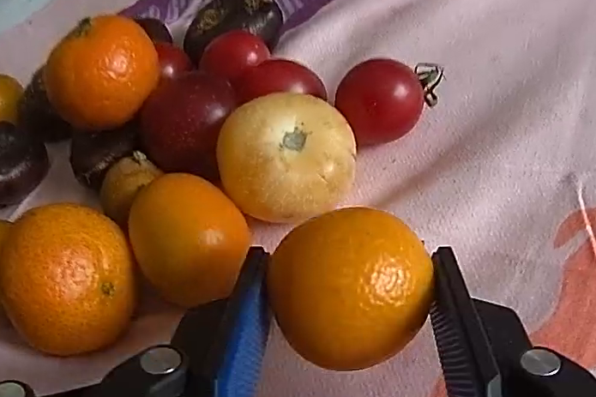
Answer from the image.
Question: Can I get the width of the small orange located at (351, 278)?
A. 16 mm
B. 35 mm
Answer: B

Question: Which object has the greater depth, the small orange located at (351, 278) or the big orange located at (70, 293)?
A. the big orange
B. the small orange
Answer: A

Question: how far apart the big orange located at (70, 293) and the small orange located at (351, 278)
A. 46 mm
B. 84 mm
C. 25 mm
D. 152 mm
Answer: B

